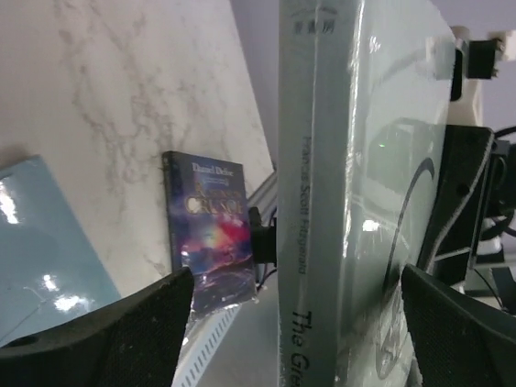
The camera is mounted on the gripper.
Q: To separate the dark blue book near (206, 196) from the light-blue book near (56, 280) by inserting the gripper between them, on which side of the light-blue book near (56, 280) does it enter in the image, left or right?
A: right
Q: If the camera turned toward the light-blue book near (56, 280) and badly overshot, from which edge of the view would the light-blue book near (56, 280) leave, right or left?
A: right
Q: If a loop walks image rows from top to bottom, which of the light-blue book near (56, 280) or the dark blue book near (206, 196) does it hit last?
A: the light-blue book
